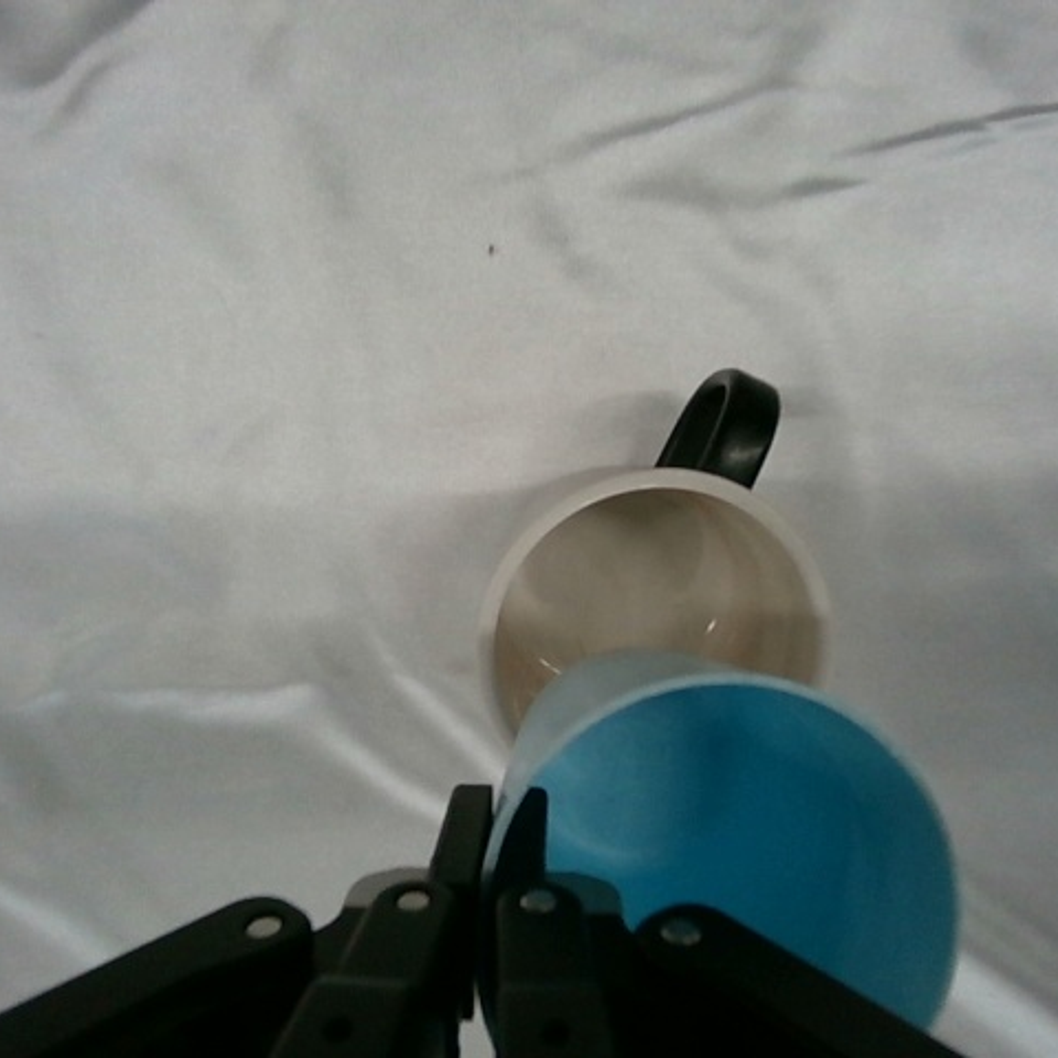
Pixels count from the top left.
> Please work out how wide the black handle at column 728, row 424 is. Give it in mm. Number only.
28
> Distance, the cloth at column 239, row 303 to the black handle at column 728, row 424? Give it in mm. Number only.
166
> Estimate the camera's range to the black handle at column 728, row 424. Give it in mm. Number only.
259
